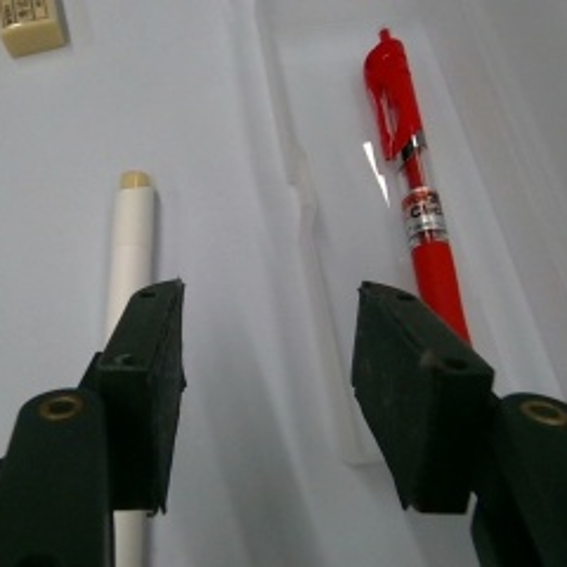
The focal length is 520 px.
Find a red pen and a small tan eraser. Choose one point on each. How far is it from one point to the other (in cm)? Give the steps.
Red pen: pixel (388, 74), depth ≈ 18.5 cm
Small tan eraser: pixel (34, 31), depth ≈ 20.1 cm
Gap in the image plane ≈ 13.6 cm
Depth gap = 20.1 - 18.5 = 1.6 cm
Total distance = sqrt(gap in the image plane^2 + depth gap^2) = sqrt(13.6^2 + 1.6^2) = 13.7 cm
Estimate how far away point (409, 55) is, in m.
0.203
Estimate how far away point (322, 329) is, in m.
0.159
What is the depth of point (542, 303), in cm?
16.0
